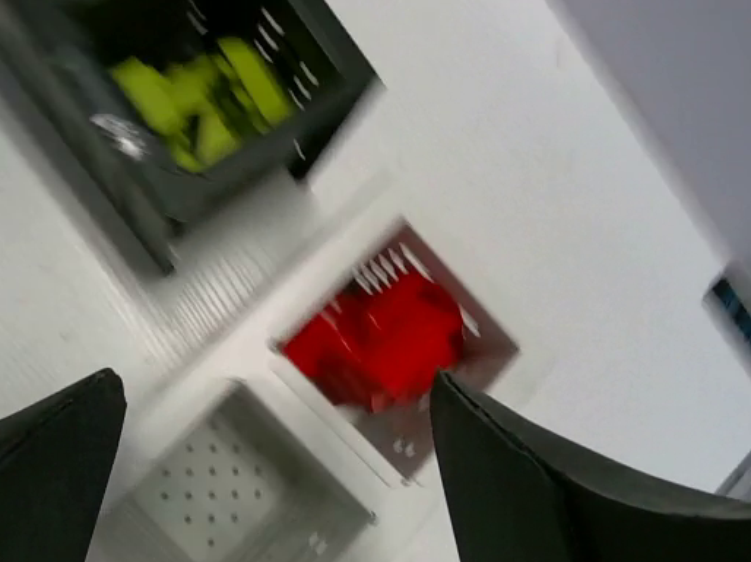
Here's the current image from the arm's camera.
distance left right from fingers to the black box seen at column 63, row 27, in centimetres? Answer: left 8.0
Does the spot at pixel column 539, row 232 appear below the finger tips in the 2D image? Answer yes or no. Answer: No.
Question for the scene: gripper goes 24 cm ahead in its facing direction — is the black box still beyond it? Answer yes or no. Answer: No.
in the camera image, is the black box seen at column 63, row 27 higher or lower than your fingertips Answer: Higher.
